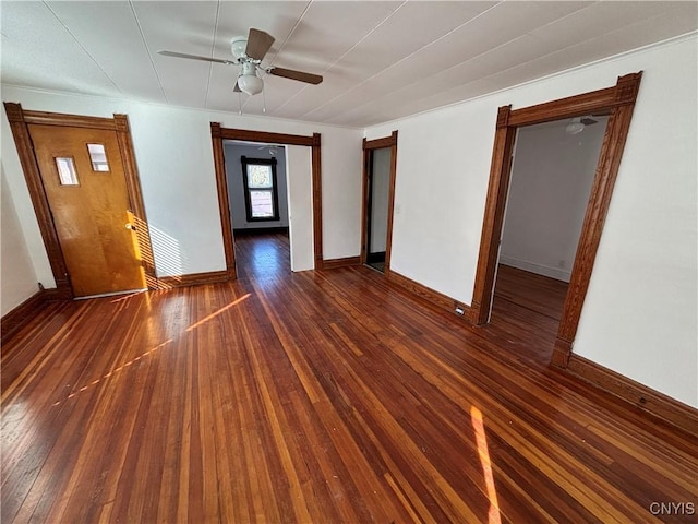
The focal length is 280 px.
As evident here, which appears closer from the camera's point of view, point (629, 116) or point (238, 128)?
point (629, 116)

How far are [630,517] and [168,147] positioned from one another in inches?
208

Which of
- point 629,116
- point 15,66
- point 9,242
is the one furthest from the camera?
point 9,242

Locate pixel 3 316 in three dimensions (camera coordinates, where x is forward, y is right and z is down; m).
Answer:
(2.87, -3.57, 0.56)

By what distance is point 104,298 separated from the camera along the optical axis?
3.75 meters

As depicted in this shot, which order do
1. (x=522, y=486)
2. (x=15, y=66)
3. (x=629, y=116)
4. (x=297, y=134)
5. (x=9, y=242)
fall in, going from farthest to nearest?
(x=297, y=134) > (x=9, y=242) > (x=15, y=66) > (x=629, y=116) > (x=522, y=486)

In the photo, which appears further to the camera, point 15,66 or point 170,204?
point 170,204

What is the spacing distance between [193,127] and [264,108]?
3.41ft

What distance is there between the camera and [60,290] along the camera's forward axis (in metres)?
3.57

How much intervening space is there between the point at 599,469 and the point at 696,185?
71.6 inches

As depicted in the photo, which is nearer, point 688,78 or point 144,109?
point 688,78

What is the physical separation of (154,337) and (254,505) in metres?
2.17

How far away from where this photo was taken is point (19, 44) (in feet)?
6.61

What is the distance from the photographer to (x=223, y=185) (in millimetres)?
4098

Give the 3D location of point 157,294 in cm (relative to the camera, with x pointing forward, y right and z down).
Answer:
(393, -271, 46)

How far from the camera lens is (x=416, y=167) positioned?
388cm

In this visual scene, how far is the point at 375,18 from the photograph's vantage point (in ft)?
5.31

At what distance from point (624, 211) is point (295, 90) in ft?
10.0

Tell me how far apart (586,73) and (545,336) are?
2.43 metres

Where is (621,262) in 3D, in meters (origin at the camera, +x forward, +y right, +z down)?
(2.08, 2.04, 0.00)

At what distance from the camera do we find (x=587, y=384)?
227 centimetres

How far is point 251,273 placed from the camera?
16.1 ft

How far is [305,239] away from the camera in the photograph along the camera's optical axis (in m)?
4.98
